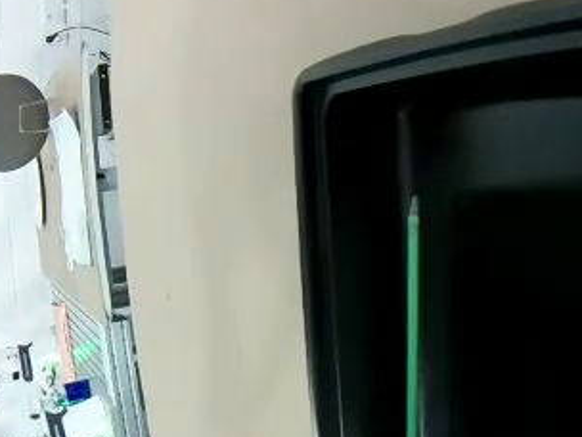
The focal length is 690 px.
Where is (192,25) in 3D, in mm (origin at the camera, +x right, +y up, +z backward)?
(-55, 104, -360)

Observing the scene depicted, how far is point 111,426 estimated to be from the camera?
1.472 meters

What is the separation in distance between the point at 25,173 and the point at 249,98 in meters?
2.771

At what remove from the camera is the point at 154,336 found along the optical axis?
1.604ft

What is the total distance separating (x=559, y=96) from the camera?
0.478ft

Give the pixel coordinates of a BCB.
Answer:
[410, 328]

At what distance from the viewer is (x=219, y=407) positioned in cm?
38.1

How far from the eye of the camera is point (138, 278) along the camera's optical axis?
0.513 meters

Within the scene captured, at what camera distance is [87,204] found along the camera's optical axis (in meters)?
1.416

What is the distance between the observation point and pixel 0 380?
220.7 cm

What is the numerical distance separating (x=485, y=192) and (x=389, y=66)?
41 millimetres

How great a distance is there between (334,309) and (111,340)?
1342mm

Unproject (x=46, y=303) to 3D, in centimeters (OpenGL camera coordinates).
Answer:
(-105.0, -33.1, -279.6)

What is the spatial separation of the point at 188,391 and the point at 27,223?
8.543 feet

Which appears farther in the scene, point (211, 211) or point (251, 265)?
point (211, 211)

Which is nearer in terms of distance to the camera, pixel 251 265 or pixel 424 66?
pixel 424 66

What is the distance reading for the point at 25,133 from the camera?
1699 mm

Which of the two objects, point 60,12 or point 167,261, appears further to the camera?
point 60,12
